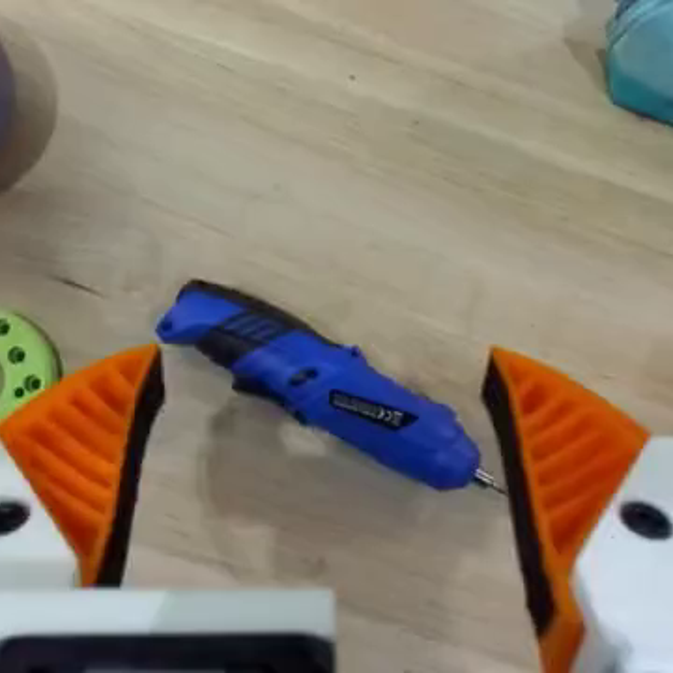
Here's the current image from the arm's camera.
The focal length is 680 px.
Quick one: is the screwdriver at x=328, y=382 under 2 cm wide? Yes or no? no
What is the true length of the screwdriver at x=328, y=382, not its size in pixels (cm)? Estimated 19.9 cm.
